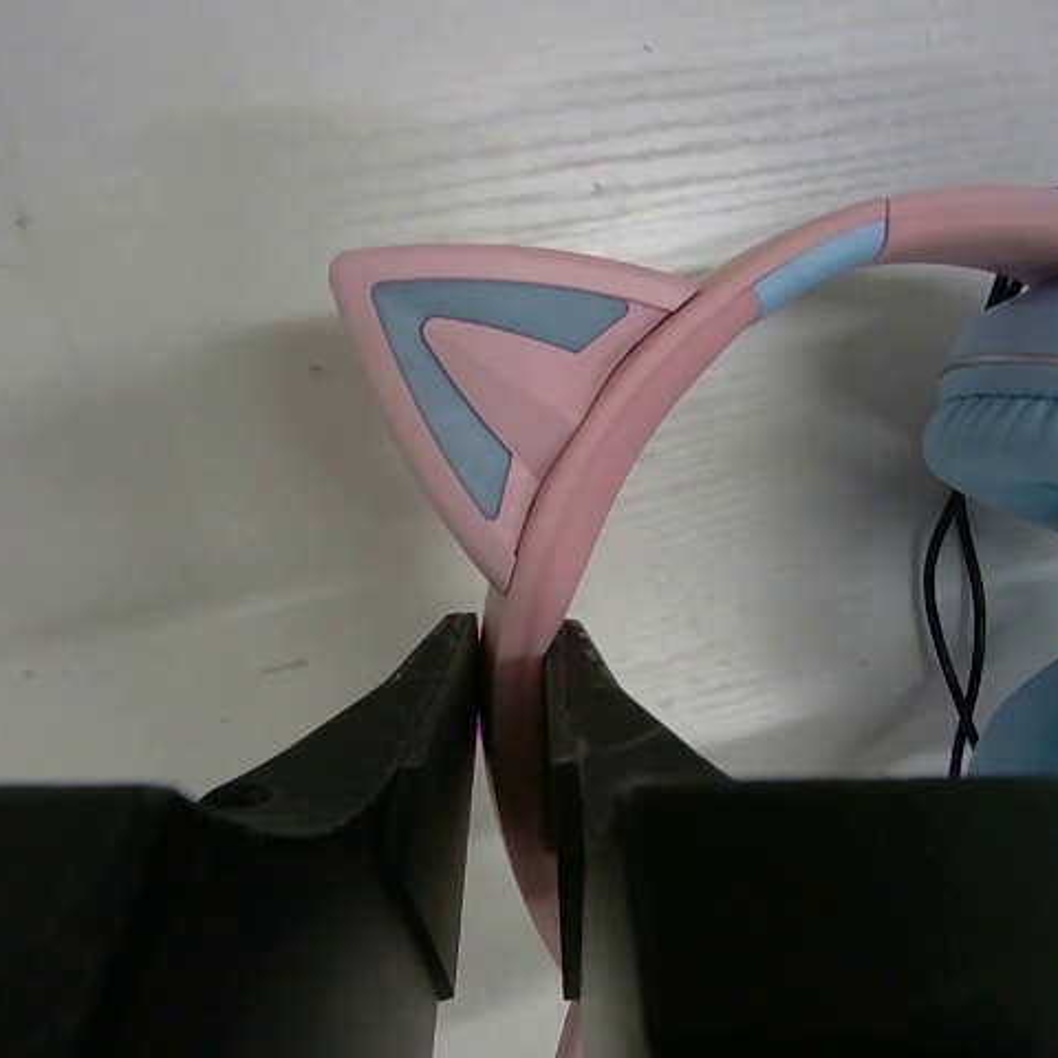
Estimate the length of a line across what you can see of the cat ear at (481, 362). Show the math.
Physical size ≈ 4.1 cm
Endpoints: (333, 267), (578, 424)
Size in the image = √((578 - 333)² + (424 - 267)²) = 291 px
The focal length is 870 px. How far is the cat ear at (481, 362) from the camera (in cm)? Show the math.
Depth = focal length × physical size / size in the image = 870 × 4.1 / 291 = 12.3 cm
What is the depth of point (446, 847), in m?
0.096
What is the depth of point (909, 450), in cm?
20.5
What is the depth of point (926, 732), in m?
0.227
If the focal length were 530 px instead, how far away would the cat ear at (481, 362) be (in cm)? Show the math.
Depth = focal length × physical size / size in the image = 530 × 4.1 / 291 = 7.5 cm
